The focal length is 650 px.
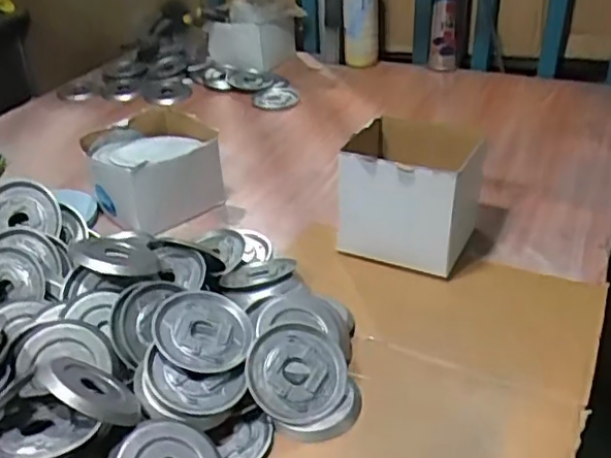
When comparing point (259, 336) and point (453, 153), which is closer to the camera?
point (259, 336)

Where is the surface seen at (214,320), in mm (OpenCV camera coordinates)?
(-81, 81, 577)

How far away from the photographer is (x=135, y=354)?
559mm

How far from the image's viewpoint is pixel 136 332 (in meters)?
0.569

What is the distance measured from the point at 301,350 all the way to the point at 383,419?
0.292 ft

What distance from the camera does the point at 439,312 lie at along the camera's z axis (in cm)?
66.5

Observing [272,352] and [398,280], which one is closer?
[272,352]

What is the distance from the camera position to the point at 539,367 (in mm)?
596

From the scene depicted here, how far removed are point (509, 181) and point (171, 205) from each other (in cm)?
45.8

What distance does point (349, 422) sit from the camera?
54.1 centimetres

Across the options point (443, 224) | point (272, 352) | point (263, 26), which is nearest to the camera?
point (272, 352)

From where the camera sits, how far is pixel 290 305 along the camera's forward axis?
0.594 metres

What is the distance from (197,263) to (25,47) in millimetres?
1796

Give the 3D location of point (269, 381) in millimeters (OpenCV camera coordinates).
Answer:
(-30, 128, 544)

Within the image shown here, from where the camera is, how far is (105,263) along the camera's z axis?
0.585 meters

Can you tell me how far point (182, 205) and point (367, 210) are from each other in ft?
0.903

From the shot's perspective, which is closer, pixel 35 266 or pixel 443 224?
pixel 35 266

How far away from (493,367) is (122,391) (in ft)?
1.084

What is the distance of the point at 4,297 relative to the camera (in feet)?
2.008

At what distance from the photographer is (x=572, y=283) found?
0.707m

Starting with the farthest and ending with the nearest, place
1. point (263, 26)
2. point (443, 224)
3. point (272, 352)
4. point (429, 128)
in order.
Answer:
point (263, 26) > point (429, 128) > point (443, 224) > point (272, 352)

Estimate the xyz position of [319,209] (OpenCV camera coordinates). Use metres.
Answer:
(0.018, -0.025, 0.864)

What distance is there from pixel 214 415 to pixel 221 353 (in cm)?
5.5
